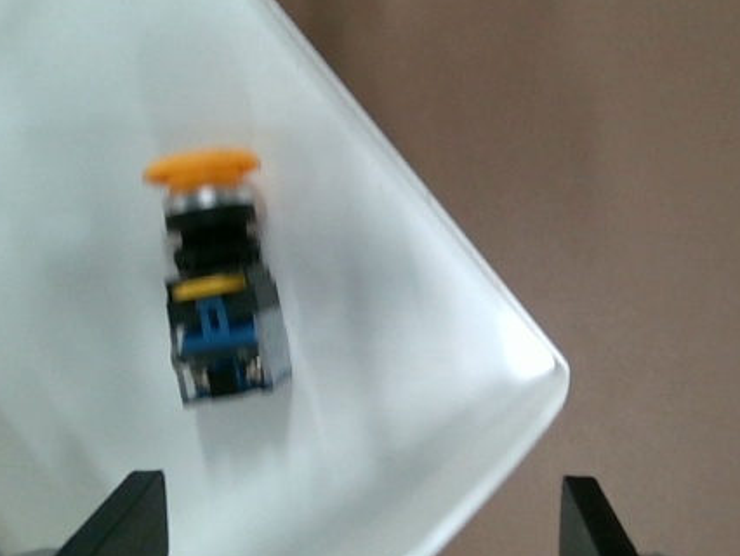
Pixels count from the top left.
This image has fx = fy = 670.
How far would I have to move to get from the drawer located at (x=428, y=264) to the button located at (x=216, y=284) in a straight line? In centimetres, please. Roughly 7.5 centimetres.
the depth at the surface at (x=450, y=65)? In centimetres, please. Roughly 44.7 centimetres.
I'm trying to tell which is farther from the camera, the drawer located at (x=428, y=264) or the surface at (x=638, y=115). The surface at (x=638, y=115).
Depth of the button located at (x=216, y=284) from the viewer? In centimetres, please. Roughly 21.2 centimetres.
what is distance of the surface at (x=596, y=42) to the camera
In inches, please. Roughly 17.1 inches.
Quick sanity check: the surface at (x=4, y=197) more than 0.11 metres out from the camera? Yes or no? Yes.
